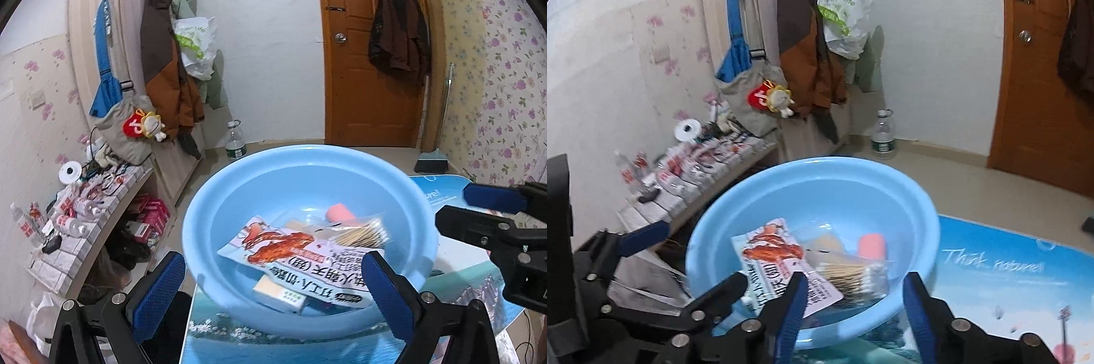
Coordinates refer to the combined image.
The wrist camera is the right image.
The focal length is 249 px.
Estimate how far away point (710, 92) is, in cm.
105.8
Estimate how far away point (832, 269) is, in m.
0.229
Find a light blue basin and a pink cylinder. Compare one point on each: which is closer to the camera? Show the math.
Light blue basin: at (814, 193), depth ≈ 33.7 cm
Pink cylinder: at (873, 247), depth ≈ 28.7 cm
Depths: 28.7 < 33.7
Closer to the camera: pink cylinder
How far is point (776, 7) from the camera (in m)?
0.732
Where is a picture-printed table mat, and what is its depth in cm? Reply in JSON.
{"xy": [1017, 299], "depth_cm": 24.0}
